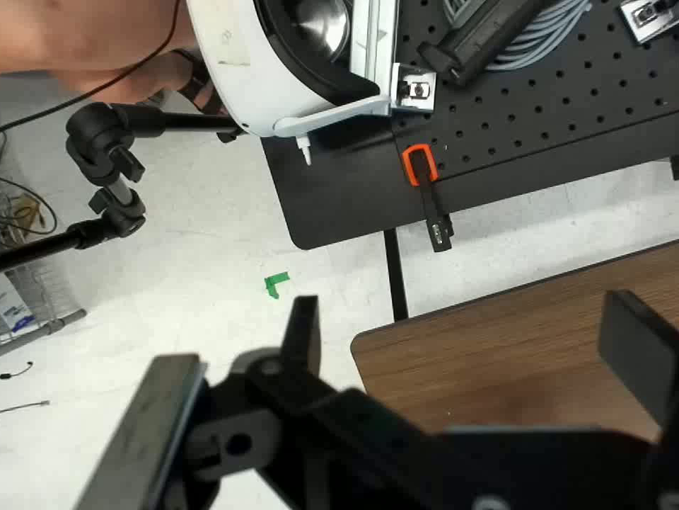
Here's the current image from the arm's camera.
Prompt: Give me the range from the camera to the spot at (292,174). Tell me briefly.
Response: Approximately 2.0 feet.

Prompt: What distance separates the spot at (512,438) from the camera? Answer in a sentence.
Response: I'd say 0.3 feet.

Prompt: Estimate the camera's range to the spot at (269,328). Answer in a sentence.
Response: I'd estimate 5.2 feet.

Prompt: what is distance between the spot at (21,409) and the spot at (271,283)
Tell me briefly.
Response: Around 3.4 feet.

